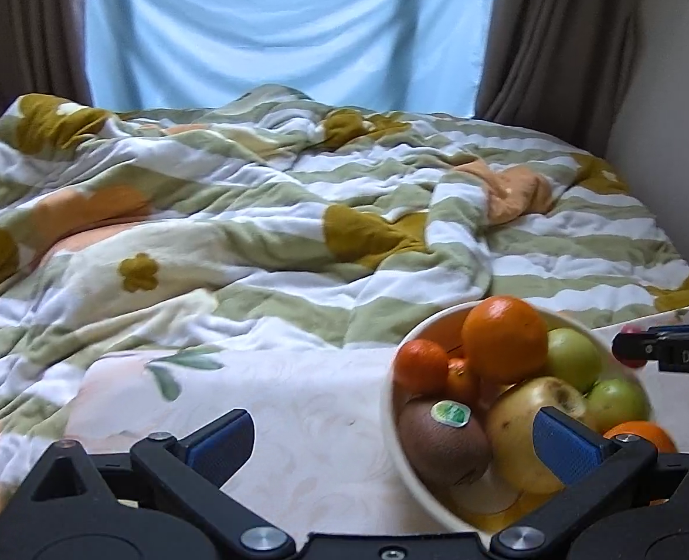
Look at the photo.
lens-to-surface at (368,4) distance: 115.1 cm
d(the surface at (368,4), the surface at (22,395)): 130.5 cm
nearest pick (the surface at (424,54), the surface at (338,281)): The surface at (338,281)
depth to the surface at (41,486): 7.2 cm
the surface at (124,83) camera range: 122.7 cm
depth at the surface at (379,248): 66.3 cm
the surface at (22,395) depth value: 47.0 cm
